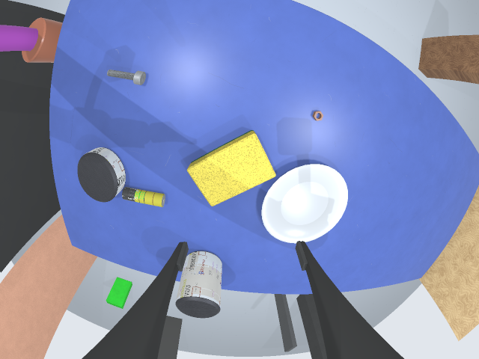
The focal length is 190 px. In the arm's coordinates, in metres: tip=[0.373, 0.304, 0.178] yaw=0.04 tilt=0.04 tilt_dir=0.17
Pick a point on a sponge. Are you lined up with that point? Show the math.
Sponge: pixel (231, 168)
Going straight down, the gripper lands at: (236, 165)
Error right in the picture: about -0.006 m
Error up in the picture: about -0.004 m
Picture right, in the arm's axes = (cos(yaw), sin(yaw)) = (cos(0.04), sin(0.04)) = (0.999, 0.040)
Picture up, in the arm's axes = (-sin(yaw), cos(yaw)) = (-0.040, 0.999)
Move = error right * picture right + error up * picture up = -0.006 * (0.999, 0.040) + (-0.004) * (-0.040, 0.999) = (-0.006, -0.004) m
Target = tip + move = (0.373, 0.304) + (-0.006, -0.004) = (0.367, 0.300) m
Distance to move = sqrt((-0.006)^2 + (-0.004)^2) = 0.007 m
Lined up (within 0.02 m)? 0.007 < 0.02, so yes
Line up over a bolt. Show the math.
Bolt: pixel (136, 77)
Going straight down, the gripper lands at: (236, 165)
Error right in the picture: about -0.127 m
Error up in the picture: about 0.124 m
Picture right, in the arm's axes = (cos(yaw), sin(yaw)) = (cos(0.04), sin(0.04)) = (0.999, 0.040)
Picture up, in the arm's axes = (-sin(yaw), cos(yaw)) = (-0.040, 0.999)
Move = error right * picture right + error up * picture up = -0.127 * (0.999, 0.040) + 0.124 * (-0.040, 0.999) = (-0.132, 0.119) m
Target = tip + move = (0.373, 0.304) + (-0.132, 0.119) = (0.241, 0.423) m
Distance to move = sqrt((-0.132)^2 + 0.119^2) = 0.178 m
Already lined up (within 0.02 m)? 0.178 >= 0.02, so no
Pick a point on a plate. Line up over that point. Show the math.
Plate: pixel (304, 203)
Going straight down, the gripper lands at: (236, 165)
Error right in the picture: about 0.111 m
Error up in the picture: about -0.078 m
Picture right, in the arm's axes = (cos(yaw), sin(yaw)) = (cos(0.04), sin(0.04)) = (0.999, 0.040)
Picture up, in the arm's axes = (-sin(yaw), cos(yaw)) = (-0.040, 0.999)
Move = error right * picture right + error up * picture up = 0.111 * (0.999, 0.040) + (-0.078) * (-0.040, 0.999) = (0.114, -0.073) m
Target = tip + move = (0.373, 0.304) + (0.114, -0.073) = (0.487, 0.231) m
Distance to move = sqrt(0.114^2 + (-0.073)^2) = 0.135 m
Already lined up (within 0.02 m)? 0.135 >= 0.02, so no
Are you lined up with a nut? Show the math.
Nut: pixel (320, 115)
Going straight down, the gripper lands at: (236, 165)
Error right in the picture: about 0.119 m
Error up in the picture: about 0.064 m
Picture right, in the arm's axes = (cos(yaw), sin(yaw)) = (cos(0.04), sin(0.04)) = (0.999, 0.040)
Picture up, in the arm's axes = (-sin(yaw), cos(yaw)) = (-0.040, 0.999)
Move = error right * picture right + error up * picture up = 0.119 * (0.999, 0.040) + 0.064 * (-0.040, 0.999) = (0.116, 0.069) m
Target = tip + move = (0.373, 0.304) + (0.116, 0.069) = (0.489, 0.373) m
Distance to move = sqrt(0.116^2 + 0.069^2) = 0.135 m
Lined up (within 0.02 m)? 0.135 >= 0.02, so no
